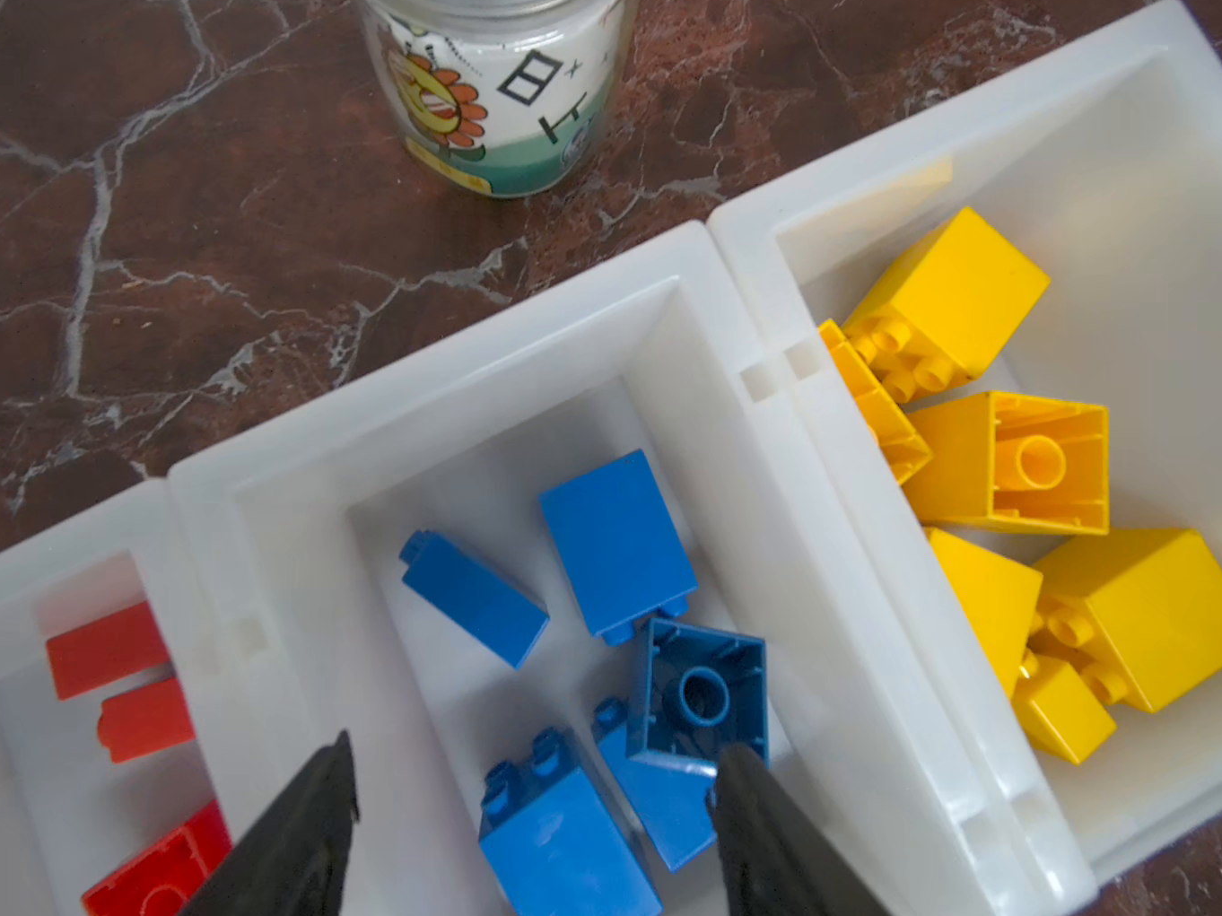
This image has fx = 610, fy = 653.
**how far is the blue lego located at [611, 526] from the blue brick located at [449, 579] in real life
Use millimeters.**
46 mm

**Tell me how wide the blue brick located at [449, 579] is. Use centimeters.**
1.7 cm

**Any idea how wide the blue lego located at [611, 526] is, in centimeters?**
3.1 cm

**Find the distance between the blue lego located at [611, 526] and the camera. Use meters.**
0.164 m

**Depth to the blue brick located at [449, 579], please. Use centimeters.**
16.4 cm

